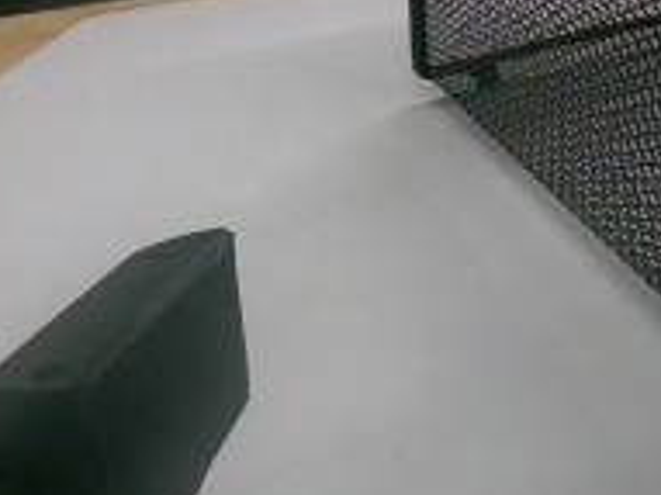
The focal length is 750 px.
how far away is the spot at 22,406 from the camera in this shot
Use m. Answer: 0.074
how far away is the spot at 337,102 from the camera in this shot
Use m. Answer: 0.317
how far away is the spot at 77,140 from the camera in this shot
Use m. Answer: 0.310
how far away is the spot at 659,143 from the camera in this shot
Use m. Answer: 0.262
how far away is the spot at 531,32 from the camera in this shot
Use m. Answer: 0.303
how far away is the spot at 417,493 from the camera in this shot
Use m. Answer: 0.161
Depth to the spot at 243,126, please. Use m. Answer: 0.307
